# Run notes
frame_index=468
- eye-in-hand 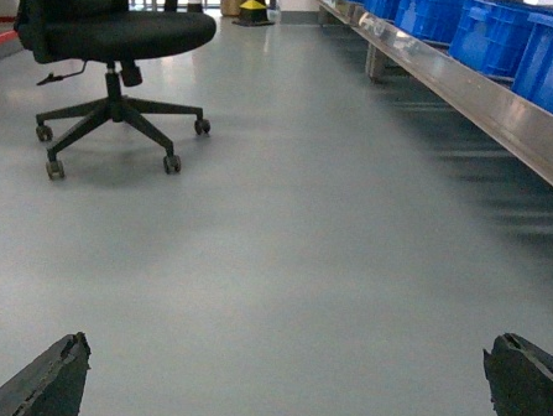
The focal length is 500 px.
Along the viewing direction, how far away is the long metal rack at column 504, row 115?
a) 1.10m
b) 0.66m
a)
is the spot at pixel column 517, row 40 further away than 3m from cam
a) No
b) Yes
a)
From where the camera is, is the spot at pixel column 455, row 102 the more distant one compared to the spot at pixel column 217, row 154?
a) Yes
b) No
b)
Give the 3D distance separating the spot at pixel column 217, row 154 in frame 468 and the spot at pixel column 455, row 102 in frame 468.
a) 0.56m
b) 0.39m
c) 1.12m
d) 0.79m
d)
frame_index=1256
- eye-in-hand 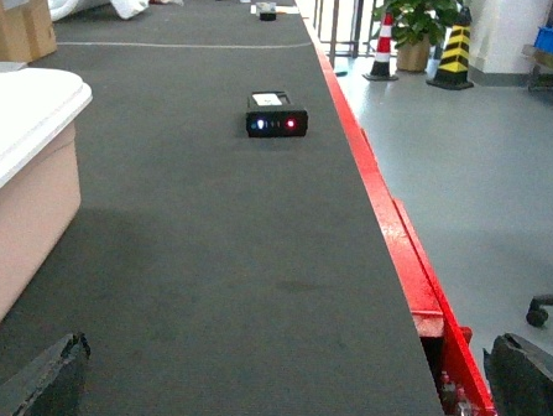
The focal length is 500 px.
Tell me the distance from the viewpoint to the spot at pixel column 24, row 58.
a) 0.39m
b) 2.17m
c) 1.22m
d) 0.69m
c)
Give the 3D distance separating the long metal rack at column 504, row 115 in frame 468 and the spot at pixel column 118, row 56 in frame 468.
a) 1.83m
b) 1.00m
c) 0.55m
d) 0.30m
b)
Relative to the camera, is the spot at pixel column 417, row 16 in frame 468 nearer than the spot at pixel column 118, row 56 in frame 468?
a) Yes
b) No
b)
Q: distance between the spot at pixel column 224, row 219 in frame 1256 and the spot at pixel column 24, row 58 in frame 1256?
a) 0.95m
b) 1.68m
a)
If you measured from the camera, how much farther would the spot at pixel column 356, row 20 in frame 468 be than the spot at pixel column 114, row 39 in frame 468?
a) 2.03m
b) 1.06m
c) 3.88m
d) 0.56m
b)
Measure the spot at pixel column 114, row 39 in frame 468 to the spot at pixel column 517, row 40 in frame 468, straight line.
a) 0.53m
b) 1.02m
b)
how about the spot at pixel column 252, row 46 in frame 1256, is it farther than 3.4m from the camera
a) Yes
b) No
b)
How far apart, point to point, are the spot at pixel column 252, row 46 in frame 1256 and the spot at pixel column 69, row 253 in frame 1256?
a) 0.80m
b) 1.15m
b)
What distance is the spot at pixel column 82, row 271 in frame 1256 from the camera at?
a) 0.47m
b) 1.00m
a)
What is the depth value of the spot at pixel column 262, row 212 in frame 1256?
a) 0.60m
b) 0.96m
a)
